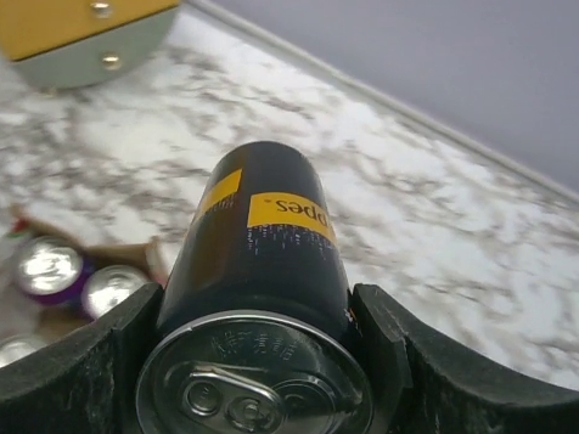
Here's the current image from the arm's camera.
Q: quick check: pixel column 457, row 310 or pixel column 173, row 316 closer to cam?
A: pixel column 173, row 316
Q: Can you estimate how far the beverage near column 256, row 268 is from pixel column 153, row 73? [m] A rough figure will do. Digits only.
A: 0.62
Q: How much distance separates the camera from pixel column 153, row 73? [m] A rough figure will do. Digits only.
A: 0.67
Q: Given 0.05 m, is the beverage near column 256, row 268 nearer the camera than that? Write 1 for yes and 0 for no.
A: 0
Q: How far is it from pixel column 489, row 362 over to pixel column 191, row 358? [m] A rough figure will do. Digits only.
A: 0.06
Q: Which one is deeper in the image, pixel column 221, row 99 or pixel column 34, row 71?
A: pixel column 221, row 99
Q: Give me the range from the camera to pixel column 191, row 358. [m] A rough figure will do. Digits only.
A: 0.10
